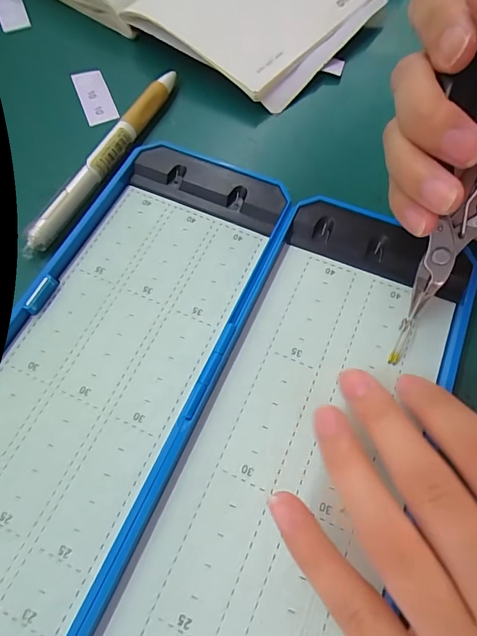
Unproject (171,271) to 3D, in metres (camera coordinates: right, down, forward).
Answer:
(-0.032, -0.022, 0.181)

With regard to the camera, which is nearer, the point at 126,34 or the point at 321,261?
the point at 321,261

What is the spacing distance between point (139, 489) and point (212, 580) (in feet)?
0.131

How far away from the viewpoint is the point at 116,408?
6.12 inches

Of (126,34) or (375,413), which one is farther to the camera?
(126,34)

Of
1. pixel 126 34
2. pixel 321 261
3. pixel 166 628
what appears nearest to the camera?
pixel 166 628

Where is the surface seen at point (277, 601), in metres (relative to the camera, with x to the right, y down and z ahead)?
(0.013, 0.094, 0.128)

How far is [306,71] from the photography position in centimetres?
23.6

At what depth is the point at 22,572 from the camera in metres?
0.133

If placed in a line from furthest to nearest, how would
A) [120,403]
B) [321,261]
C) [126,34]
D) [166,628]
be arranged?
[126,34], [321,261], [120,403], [166,628]

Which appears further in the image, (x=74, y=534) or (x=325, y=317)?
(x=325, y=317)

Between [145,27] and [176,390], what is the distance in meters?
0.232

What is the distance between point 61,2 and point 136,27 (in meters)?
0.078

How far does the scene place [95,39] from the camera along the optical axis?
0.279m

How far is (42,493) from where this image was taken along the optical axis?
143 millimetres

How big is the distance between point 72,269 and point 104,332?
0.038 meters

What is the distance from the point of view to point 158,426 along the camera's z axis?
0.152 meters

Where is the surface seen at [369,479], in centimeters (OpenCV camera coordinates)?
(3.9, 4.8, 11.5)

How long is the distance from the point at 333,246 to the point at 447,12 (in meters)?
0.091

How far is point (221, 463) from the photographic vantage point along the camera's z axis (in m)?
0.147

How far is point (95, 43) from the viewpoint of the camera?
0.282 meters

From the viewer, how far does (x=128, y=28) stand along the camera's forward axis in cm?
25.6

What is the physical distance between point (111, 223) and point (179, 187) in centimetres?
3.9
